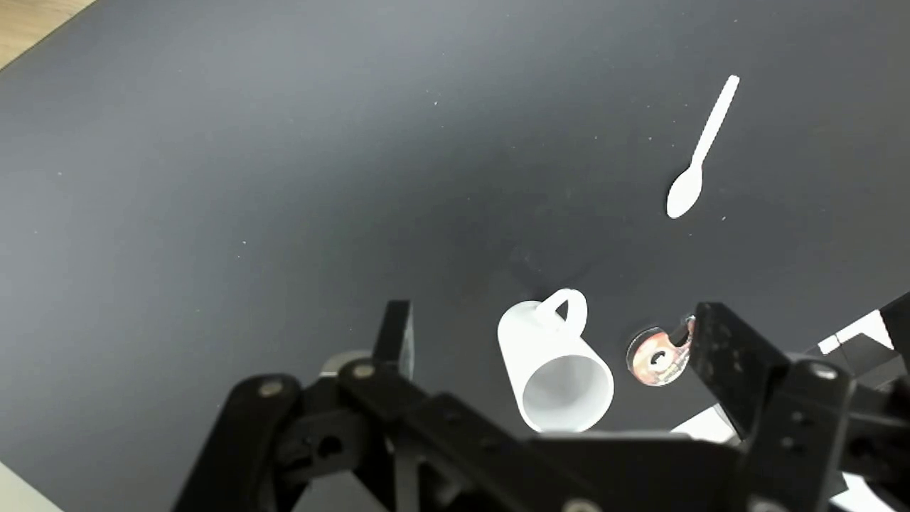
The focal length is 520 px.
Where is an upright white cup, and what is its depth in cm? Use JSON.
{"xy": [529, 348], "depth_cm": 46.5}
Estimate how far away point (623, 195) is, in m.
0.536
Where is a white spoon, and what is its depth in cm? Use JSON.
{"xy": [698, 156], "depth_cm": 53.1}
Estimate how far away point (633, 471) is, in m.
0.088
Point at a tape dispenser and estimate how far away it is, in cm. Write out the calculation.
Position in the image: (643, 363)
Endpoints: (656, 326), (672, 381)
Span in pixels = sqrt((672 - 656)^2 + (381 - 326)^2) = 57 px
Actual span: about 6.9 cm
Distance = focal length * actual span / span in pixels = 520 * 6.9 / 57 = 62.9 cm
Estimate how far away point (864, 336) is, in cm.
86.0
